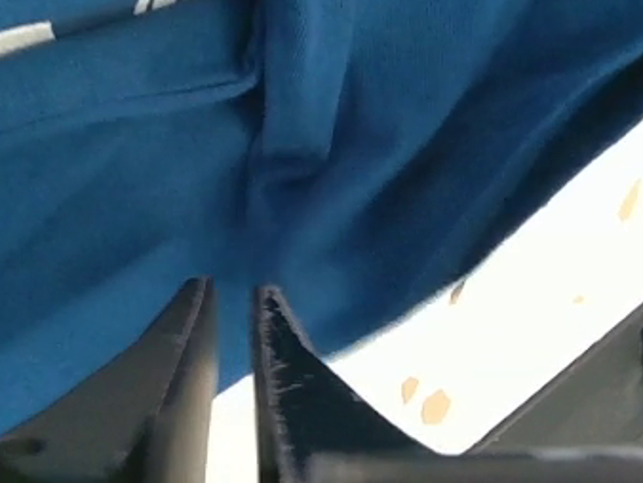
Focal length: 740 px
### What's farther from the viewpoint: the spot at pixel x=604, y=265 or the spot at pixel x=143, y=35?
the spot at pixel x=604, y=265

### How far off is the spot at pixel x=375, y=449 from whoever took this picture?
around 3.0 inches

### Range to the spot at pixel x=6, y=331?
around 6.1 inches

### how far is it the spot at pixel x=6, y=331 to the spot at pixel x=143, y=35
around 2.7 inches

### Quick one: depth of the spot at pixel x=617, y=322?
around 13.1 inches

